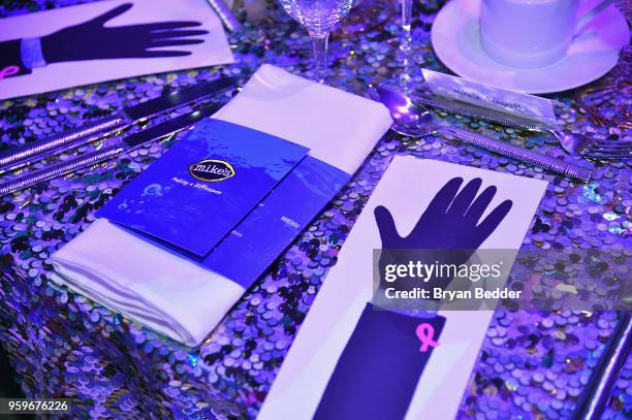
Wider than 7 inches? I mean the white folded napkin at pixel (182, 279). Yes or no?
no
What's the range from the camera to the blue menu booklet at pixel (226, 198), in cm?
It's about 73.8 centimeters away.
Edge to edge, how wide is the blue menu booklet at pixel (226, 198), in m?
Around 0.110 meters across.
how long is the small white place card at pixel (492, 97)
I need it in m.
Around 0.098 meters, longest side.
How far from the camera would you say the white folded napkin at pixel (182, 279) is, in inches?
It's about 27.5 inches away.
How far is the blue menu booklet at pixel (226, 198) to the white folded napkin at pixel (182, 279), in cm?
Around 6.9 centimeters, point to point.
